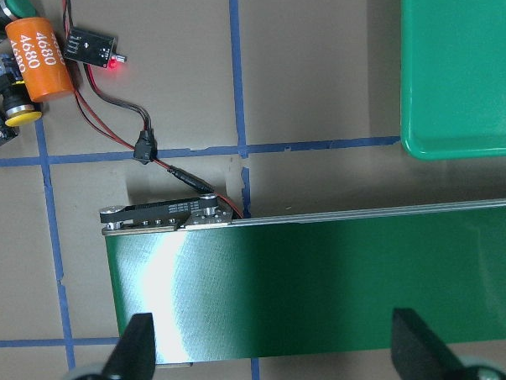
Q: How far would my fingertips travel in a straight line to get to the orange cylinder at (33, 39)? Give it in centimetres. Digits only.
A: 40.2
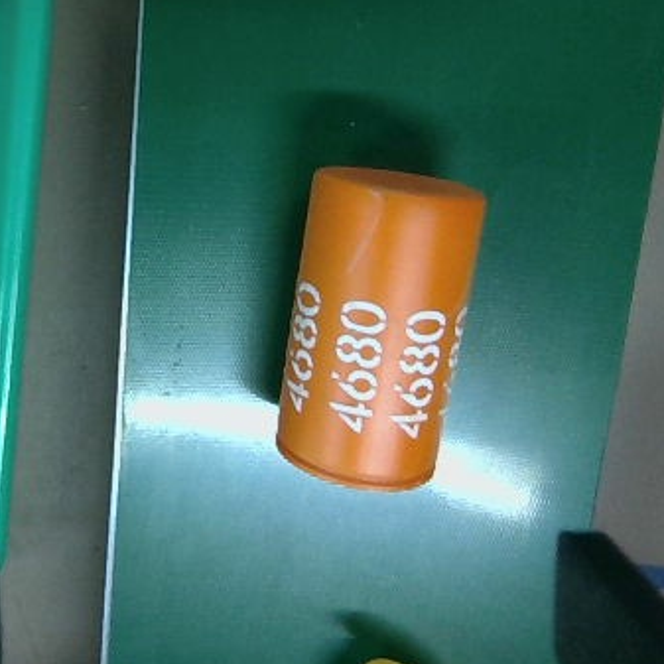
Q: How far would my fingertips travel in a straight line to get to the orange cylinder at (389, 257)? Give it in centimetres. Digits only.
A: 8.7
